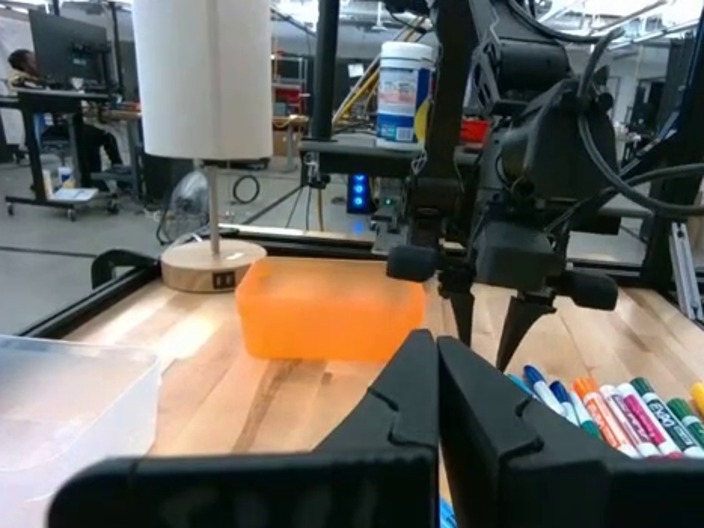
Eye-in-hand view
[request] Would you say the spot at pixel x=511, y=21 or the spot at pixel x=44, y=62 is farther from the camera?
[reply] The spot at pixel x=44, y=62.
[request] What distance separates the spot at pixel x=5, y=408 from the camera, in centimeters?
[reply] ~36.7 centimetres.
[request] Roughly how far is the spot at pixel x=44, y=62 from the spot at pixel x=53, y=97 in the actual scene, in centimeters?
[reply] ~19.9 centimetres.
[request] quick q: the spot at pixel x=222, y=156 farther from cam than the spot at pixel x=53, y=97? Write 1 for yes and 0 for no.
[reply] 0
